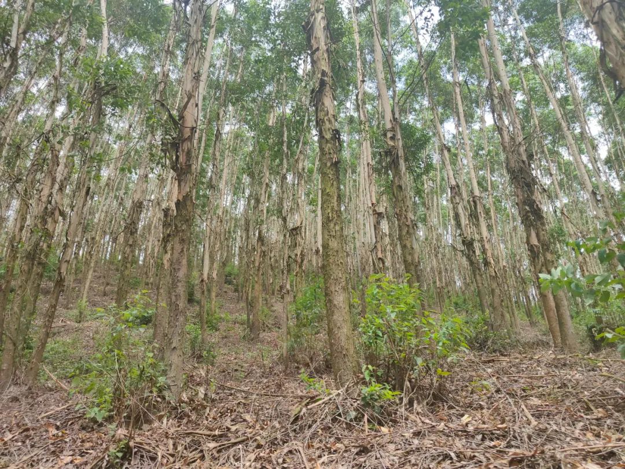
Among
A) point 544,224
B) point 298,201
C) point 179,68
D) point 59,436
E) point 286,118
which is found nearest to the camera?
point 59,436

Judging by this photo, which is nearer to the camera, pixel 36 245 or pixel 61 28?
pixel 36 245

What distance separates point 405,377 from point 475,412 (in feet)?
2.10

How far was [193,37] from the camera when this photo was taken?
4562 mm

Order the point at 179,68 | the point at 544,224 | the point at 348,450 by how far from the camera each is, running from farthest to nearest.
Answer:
the point at 179,68
the point at 544,224
the point at 348,450

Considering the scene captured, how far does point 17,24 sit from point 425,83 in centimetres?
940

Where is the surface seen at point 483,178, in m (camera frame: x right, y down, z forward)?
(11.44, -3.78, 21.17)

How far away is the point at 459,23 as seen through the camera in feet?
18.0

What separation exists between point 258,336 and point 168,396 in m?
6.23

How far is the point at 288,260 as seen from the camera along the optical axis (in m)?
7.38

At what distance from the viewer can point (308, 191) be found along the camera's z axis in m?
16.2

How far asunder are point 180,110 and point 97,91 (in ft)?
6.85

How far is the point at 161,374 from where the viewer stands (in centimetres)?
353

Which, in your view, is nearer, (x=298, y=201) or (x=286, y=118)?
(x=298, y=201)

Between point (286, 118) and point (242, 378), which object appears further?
point (286, 118)

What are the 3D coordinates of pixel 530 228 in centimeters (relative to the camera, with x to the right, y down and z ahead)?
(431, -11, 623)

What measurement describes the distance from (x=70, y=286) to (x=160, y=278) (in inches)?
342

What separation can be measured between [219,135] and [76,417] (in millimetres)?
7180

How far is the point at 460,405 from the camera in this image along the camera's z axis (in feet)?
9.98

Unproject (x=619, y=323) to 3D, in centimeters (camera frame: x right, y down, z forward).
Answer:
(762, 222, 785)

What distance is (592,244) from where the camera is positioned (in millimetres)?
1859

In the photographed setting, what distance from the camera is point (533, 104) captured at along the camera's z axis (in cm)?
1553

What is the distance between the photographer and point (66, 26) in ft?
19.6
